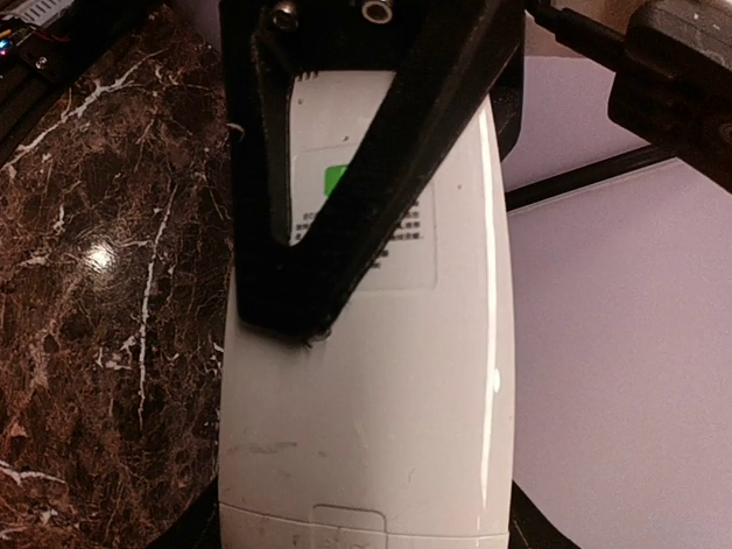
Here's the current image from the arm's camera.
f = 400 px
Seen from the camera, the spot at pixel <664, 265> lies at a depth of 56.1 cm.
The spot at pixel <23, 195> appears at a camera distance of 27.7 cm.
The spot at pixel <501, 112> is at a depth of 9.2 cm.
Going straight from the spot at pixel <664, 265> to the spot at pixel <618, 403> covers 25.5 cm.
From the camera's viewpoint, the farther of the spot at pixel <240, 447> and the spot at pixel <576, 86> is the spot at pixel <576, 86>.
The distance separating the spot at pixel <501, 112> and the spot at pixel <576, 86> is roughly 66.0 cm.
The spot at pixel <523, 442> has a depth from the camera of 57.7 cm.
